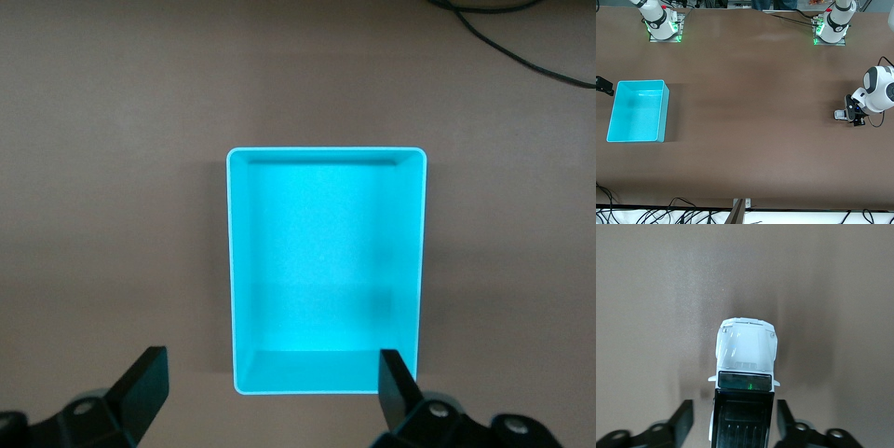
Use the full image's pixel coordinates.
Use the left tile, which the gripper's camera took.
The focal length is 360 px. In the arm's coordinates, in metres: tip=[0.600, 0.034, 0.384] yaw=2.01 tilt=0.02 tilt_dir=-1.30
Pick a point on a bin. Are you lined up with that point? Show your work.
Bin: at (234, 281)
Going straight down, the gripper lands at: (294, 237)
Error right in the picture ≈ -0.076 m
Error up in the picture ≈ -0.044 m
Picture right, in the arm's axes = (cos(yaw), sin(yaw)) = (cos(2.01), sin(2.01)) = (-0.425, 0.905)
Picture up, in the arm's axes = (-sin(yaw), cos(yaw)) = (-0.905, -0.425)
Move = error right * picture right + error up * picture up = -0.076 * (-0.425, 0.905) + (-0.044) * (-0.905, -0.425) = (0.072, -0.050) m
Goal = tip + move = (0.600, 0.034) + (0.072, -0.050) = (0.672, -0.016) m
Length of the move = sqrt(0.072^2 + (-0.050)^2) = 0.088 m
Lined up (within 0.02 m)? 0.088 >= 0.02, so no
